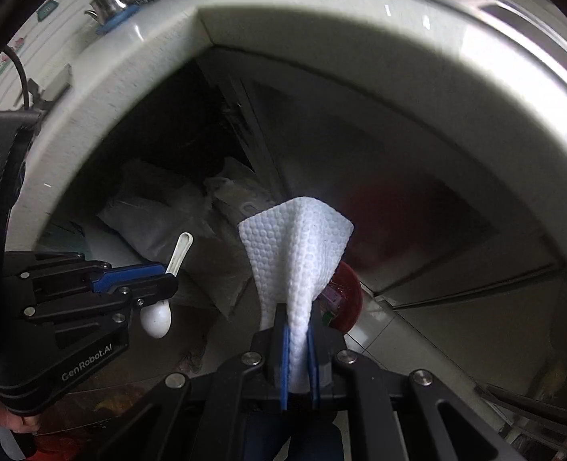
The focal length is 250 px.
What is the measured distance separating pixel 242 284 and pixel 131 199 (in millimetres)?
424

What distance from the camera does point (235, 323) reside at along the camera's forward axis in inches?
32.69

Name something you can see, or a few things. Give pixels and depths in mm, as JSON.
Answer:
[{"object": "paper towel", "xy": [295, 249], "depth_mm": 125}]

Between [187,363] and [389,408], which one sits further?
[187,363]

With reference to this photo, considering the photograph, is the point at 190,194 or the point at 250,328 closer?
the point at 190,194

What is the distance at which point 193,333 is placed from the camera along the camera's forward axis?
71.9 cm

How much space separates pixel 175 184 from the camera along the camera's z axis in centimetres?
50.3

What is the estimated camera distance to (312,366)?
2.98 inches

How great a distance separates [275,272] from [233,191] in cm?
45.7

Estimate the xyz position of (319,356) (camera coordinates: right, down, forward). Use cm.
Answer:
(1.3, 4.5, 7.8)

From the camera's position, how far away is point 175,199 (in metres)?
0.485

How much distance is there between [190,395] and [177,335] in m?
0.660

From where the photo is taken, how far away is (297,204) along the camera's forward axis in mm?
135

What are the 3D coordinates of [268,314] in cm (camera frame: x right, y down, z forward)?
(-0.9, 4.9, 13.6)

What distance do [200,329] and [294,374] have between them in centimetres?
77.5

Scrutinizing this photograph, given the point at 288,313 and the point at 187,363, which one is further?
the point at 187,363

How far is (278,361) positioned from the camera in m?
0.075

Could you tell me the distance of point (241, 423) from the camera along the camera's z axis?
0.050 metres
